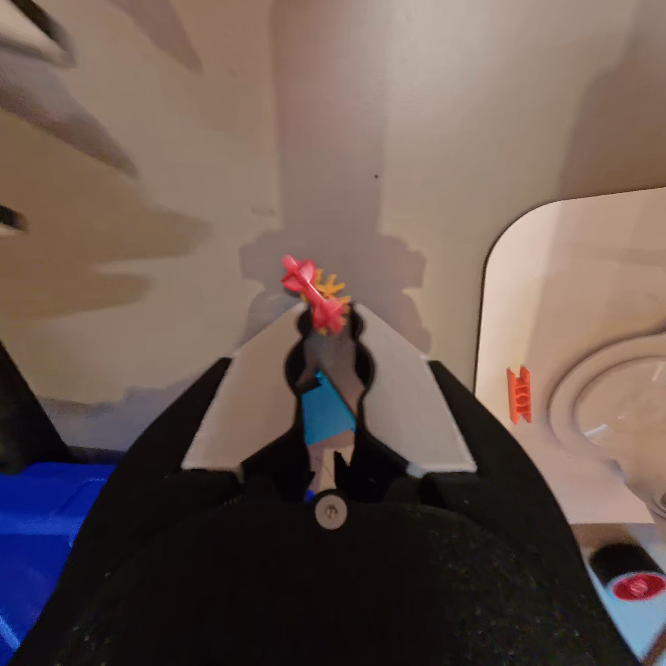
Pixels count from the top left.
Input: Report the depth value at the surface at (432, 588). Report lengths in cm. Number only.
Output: 4.3
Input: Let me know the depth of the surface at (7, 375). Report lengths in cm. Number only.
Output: 18.9
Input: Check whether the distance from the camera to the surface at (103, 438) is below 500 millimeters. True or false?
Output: True
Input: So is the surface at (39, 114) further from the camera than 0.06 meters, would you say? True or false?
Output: True
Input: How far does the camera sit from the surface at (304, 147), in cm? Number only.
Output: 13.0
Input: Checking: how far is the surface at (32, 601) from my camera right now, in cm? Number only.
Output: 21.2
